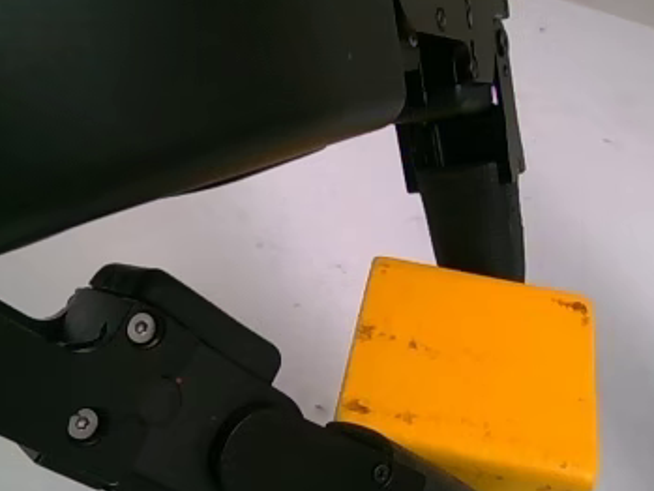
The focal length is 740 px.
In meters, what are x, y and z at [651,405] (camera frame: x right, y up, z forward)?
(0.130, -0.064, 0.288)

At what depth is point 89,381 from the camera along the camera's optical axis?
0.08 m

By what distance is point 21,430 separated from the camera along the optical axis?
0.249ft

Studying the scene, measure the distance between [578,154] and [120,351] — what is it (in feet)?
1.24

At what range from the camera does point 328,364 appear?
0.854 feet

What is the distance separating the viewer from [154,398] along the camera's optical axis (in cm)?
8.5

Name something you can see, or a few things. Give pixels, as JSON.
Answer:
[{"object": "yellow block", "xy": [482, 400]}]

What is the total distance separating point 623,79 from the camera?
20.10 inches

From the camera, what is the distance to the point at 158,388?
85 mm

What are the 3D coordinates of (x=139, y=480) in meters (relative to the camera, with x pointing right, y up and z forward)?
(-0.022, -0.027, 0.085)

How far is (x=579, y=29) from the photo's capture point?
0.56 metres

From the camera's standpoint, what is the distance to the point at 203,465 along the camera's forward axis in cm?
9.0

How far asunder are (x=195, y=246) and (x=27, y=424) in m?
0.21

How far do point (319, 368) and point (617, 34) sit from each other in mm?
441

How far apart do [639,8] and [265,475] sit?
1.950 feet
